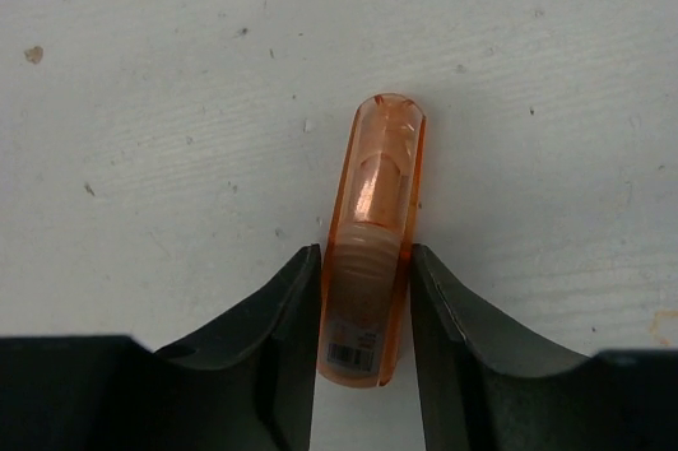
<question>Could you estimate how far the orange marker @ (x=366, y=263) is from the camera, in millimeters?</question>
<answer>135 millimeters</answer>
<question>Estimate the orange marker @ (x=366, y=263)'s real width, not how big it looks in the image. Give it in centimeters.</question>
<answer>2.3 centimeters</answer>
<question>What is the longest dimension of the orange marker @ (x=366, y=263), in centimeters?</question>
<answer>8.1 centimeters</answer>
